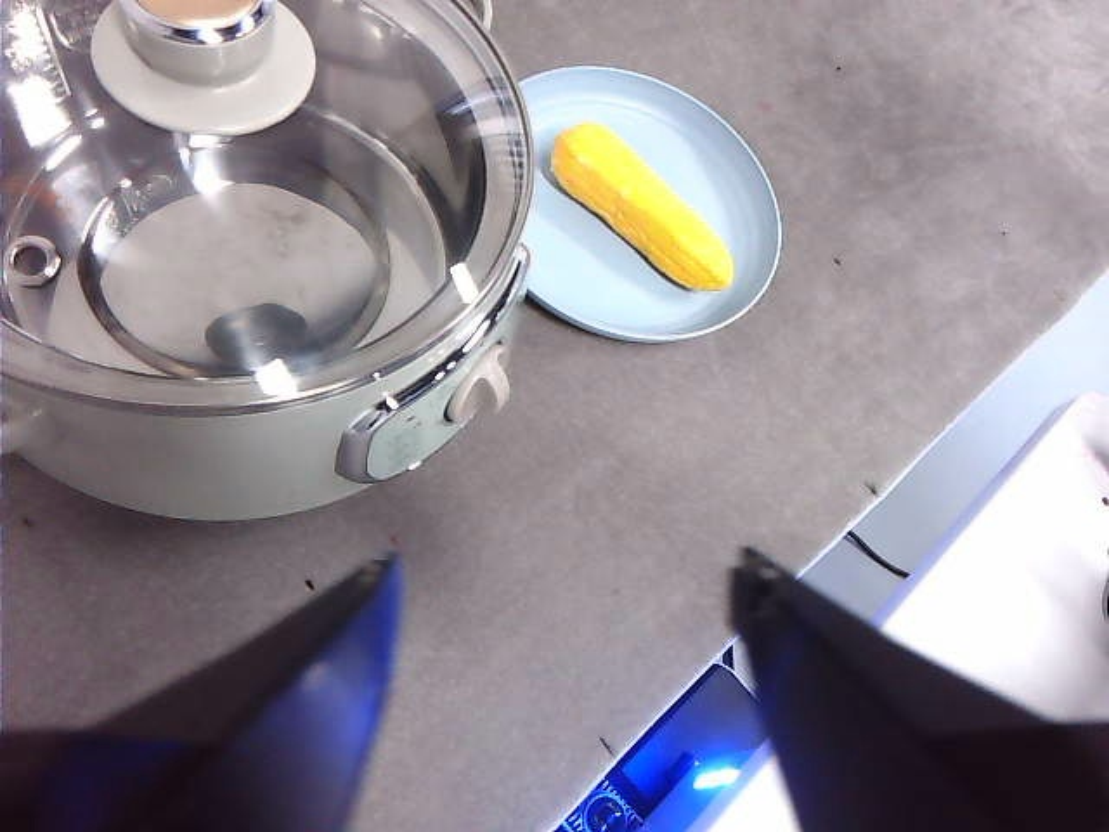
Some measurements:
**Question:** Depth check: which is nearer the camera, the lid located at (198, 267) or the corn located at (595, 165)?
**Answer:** the lid

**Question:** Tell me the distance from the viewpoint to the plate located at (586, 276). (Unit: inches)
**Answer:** 18.5 in

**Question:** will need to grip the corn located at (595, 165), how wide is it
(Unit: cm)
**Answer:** 3.8 cm

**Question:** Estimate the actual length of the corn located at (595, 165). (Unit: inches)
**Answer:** 5.3 in

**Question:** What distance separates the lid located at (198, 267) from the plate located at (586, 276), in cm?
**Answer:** 20.9 cm

